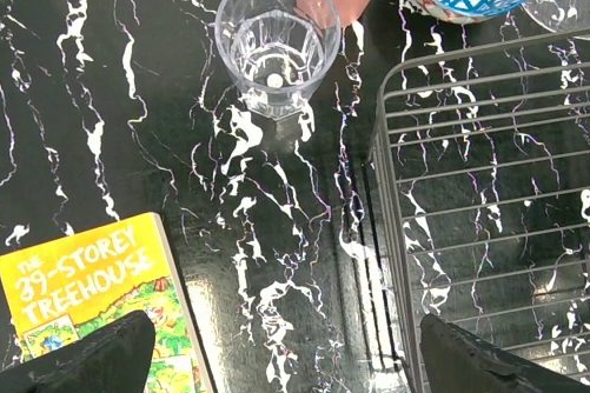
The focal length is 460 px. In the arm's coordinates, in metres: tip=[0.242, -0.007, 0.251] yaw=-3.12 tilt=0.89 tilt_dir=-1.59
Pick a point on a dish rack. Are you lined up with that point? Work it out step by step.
Dish rack: pixel (522, 158)
Spot straight below the gripper: (275, 289)
Offset right in the image ~ 0.216 m
Offset up in the image ~ 0.118 m
Image right, in the arm's axes = (cos(yaw), sin(yaw)) = (cos(-3.12), sin(-3.12)) = (-1.000, -0.022)
Image up, in the arm's axes = (-sin(yaw), cos(yaw)) = (0.022, -1.000)
Move = offset right * image right + offset up * image up = 0.216 * (-1.000, -0.022) + 0.118 * (0.022, -1.000) = (-0.213, -0.123) m
New position = tip + move = (0.242, -0.007) + (-0.213, -0.123) = (0.029, -0.130) m
Length of the move = sqrt((-0.213)**2 + (-0.123)**2) = 0.246 m
Lined up (within 0.02 m)? 0.246 >= 0.02, so no
